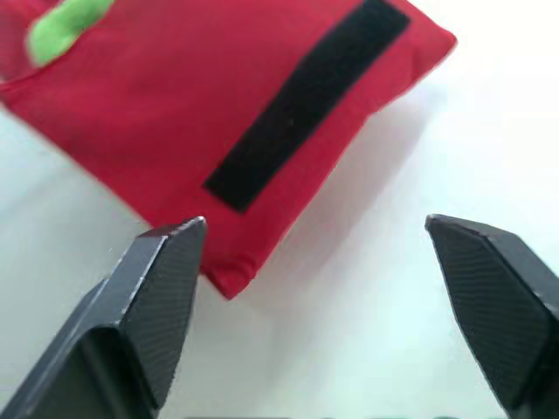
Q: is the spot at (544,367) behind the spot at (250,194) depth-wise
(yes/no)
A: No.
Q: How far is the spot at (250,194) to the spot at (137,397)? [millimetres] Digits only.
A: 75
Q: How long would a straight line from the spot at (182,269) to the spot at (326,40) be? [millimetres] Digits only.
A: 117
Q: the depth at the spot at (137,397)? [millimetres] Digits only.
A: 64
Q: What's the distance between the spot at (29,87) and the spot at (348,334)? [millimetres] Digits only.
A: 167
